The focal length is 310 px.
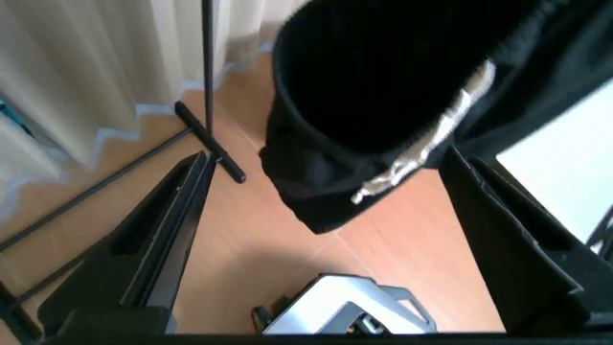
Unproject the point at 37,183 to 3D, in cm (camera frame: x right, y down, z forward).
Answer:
(-86.1, 3.2, 101.8)

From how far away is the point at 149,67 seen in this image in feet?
3.336

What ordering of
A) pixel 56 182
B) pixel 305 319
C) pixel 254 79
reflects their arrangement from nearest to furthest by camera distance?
pixel 305 319 → pixel 56 182 → pixel 254 79

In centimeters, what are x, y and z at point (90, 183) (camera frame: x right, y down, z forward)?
(-72.2, 3.3, 106.6)

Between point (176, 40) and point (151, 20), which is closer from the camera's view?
point (151, 20)

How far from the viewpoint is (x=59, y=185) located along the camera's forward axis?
1041 mm

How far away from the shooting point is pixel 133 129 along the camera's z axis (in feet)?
3.772

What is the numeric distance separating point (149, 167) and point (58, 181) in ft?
0.911

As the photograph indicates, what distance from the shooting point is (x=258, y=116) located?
1.320 m

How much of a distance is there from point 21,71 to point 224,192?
0.641 m

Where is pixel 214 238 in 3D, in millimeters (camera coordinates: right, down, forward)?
(-305, 223, 1086)

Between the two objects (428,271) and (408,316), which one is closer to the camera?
(408,316)

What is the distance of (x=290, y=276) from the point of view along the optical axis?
109.7 centimetres

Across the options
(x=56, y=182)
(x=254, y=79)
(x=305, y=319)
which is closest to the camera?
(x=305, y=319)

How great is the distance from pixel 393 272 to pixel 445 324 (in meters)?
0.268

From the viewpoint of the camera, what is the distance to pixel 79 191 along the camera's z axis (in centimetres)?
104.8

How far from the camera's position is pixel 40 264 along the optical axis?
3.077ft

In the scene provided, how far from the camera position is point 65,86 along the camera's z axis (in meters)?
0.861

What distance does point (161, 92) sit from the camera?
113.6 centimetres

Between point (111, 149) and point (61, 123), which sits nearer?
point (61, 123)

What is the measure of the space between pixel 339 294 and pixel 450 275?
0.647 m

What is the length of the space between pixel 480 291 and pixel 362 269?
517mm

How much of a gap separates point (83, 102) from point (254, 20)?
0.643 meters
